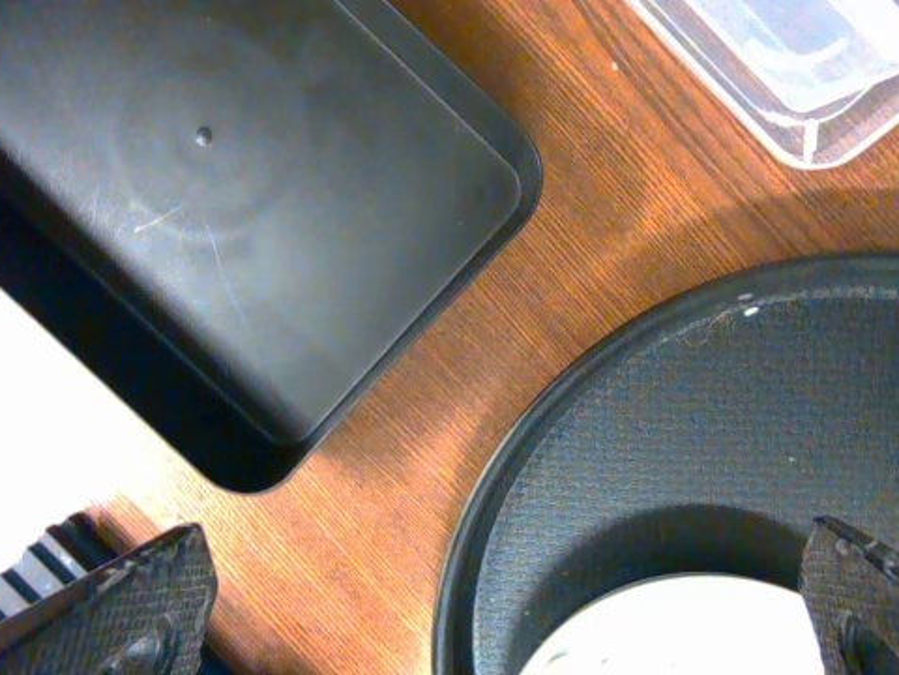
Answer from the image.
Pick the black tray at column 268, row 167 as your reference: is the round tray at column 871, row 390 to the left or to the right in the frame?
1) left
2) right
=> 2
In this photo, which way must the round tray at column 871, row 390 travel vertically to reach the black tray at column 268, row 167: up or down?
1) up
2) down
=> 1
